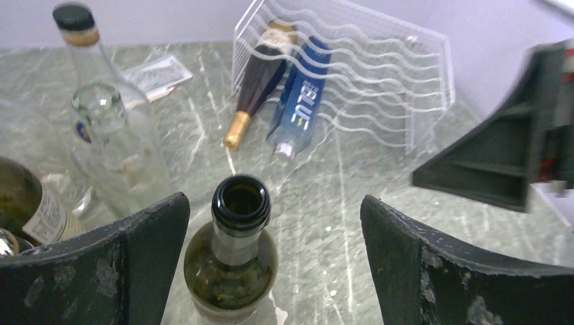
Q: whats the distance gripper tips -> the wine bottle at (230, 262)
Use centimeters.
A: around 5.9 cm
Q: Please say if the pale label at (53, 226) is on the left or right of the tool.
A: left
